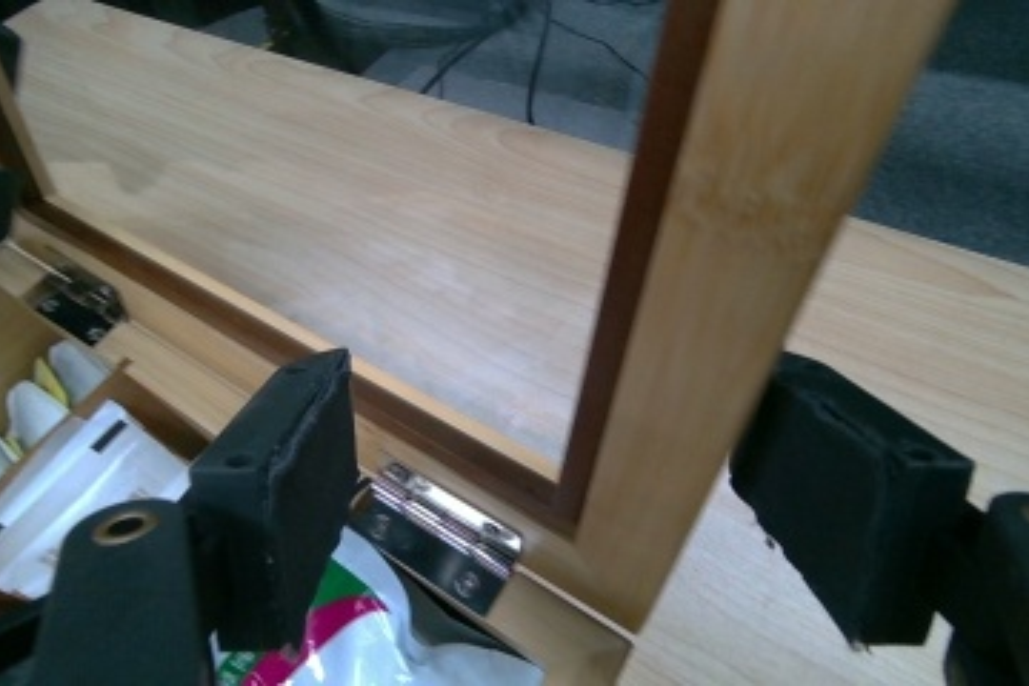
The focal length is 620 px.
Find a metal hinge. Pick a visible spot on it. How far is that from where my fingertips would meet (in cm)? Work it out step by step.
Where the fingertips would meet: pixel (539, 390), depth ≈ 11.2 cm
Metal hinge: pixel (435, 535), depth ≈ 13.5 cm
Forward = object depth - fingertip depth = 13.5 - 11.2 = 2.3 cm
Right of the fingertips ≈ -2.1 cm
Down from the fingertips ≈ 3.3 cm
Total distance = √(forward² + right² + down²) = √(2.3² + (-2.1)² + 3.3²) = 4.5 cm
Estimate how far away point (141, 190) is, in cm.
33.1
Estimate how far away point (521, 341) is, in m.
0.249
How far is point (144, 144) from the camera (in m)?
0.353
